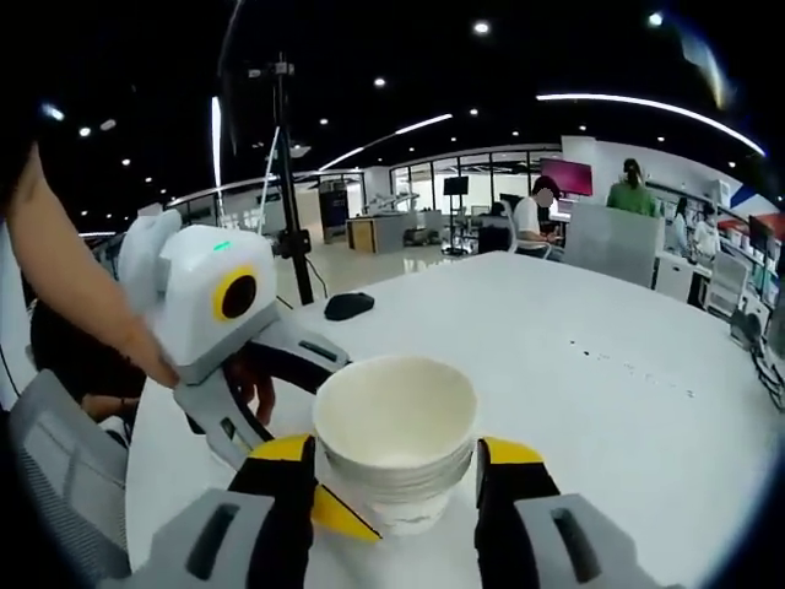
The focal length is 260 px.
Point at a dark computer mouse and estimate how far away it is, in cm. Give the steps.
Location: (348, 306)
Opposite edges: (324, 310), (374, 300)
Span in the image = √((374 - 324)² + (310 - 300)²) = 51 px
Physical span ≈ 9.7 cm
Depth = focal length · physical span / span in the image = 260 · 9.7 / 51 = 49.5 cm
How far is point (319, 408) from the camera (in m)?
0.102
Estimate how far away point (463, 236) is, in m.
4.524
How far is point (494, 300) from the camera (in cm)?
50.8
